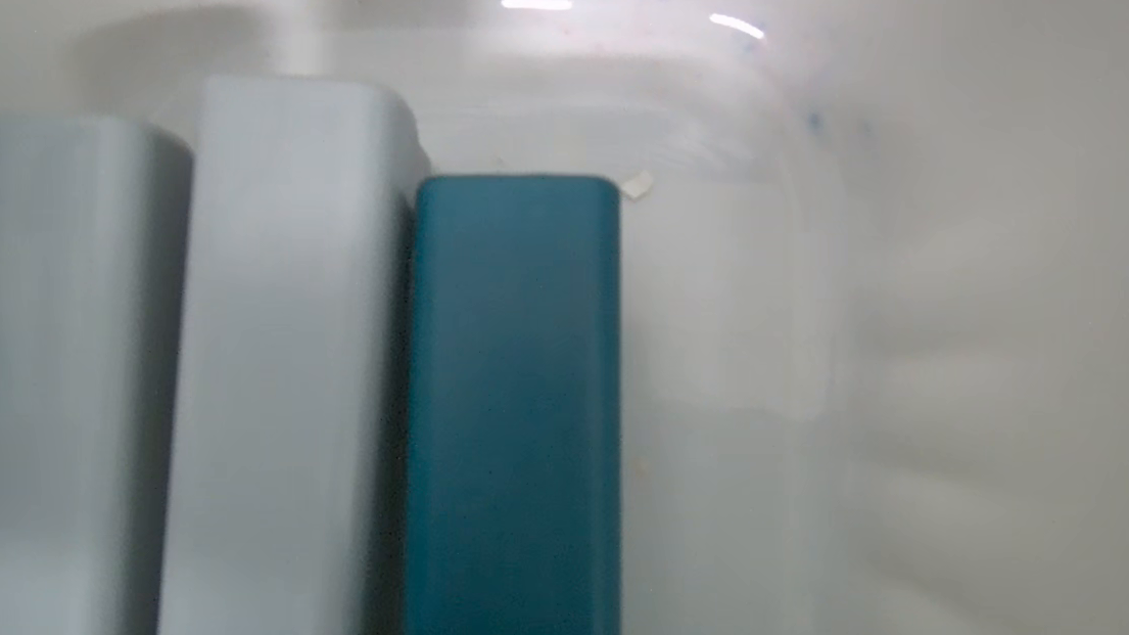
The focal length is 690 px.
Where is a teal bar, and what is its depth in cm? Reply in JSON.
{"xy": [517, 422], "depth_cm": 8.5}
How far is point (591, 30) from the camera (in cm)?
11.8
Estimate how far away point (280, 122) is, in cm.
8.9
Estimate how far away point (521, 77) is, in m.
0.120
